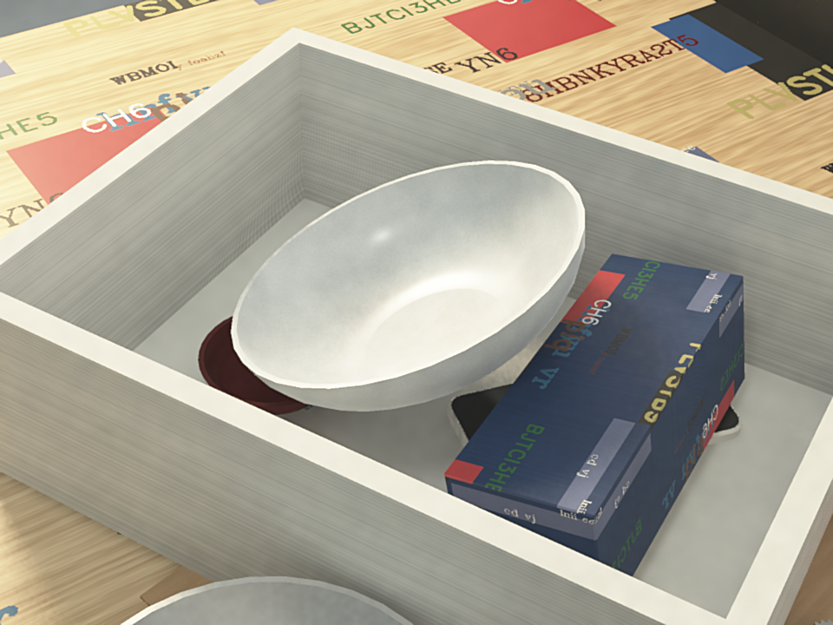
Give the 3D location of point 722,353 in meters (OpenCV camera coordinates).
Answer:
(0.160, 0.022, 0.686)

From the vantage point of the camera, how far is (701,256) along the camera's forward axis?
0.738 m

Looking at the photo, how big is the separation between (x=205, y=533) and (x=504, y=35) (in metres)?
0.583

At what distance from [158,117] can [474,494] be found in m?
0.475

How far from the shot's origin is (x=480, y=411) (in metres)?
0.716

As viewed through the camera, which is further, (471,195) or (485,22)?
(485,22)

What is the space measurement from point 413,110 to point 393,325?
0.470 ft

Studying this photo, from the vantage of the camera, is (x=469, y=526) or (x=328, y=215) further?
(x=328, y=215)

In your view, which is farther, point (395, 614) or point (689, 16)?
point (689, 16)

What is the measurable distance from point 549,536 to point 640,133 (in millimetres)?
451

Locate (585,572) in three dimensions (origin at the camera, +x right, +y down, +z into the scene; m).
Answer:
(0.064, 0.099, 0.499)

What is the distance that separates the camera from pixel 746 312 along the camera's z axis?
743mm

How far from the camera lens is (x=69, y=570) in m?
0.643

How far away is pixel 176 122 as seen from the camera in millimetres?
729

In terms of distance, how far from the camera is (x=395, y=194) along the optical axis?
2.487 ft

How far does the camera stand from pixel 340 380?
0.691 meters

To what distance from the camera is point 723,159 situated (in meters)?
0.936
